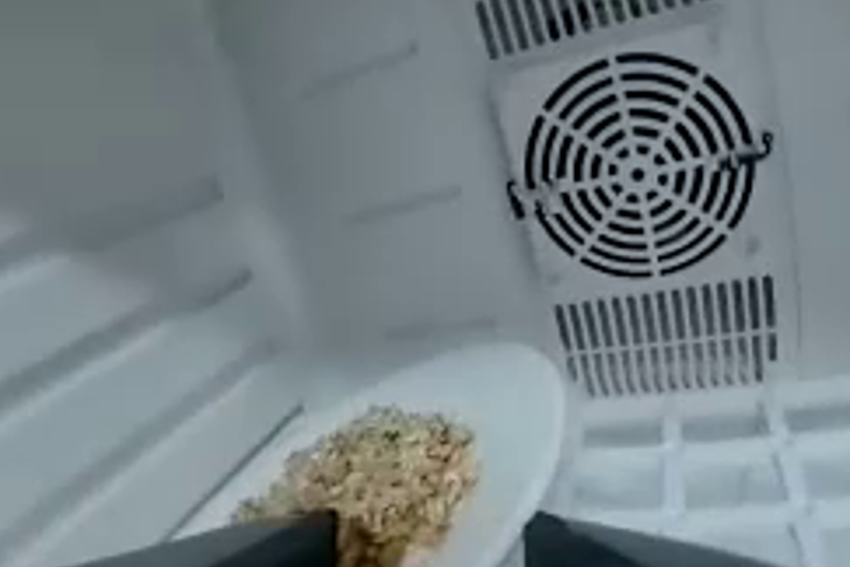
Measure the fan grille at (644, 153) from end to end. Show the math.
Real span ≈ 8.2 cm
Endpoints: (588, 266), (691, 60)
Apparent span = √((691 − 588)² + (266 − 60)²) = 230 px
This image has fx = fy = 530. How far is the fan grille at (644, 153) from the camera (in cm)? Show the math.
Distance from the camera = focal length × real span ÷ apparent span = 530 × 8.2 ÷ 230 = 18.9 cm
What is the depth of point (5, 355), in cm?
13.7
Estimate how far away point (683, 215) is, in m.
0.174
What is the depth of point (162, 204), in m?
0.199
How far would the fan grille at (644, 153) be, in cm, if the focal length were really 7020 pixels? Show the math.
Distance from the camera = focal length × real span ÷ apparent span = 7020 × 8.2 ÷ 230 = 250.3 cm
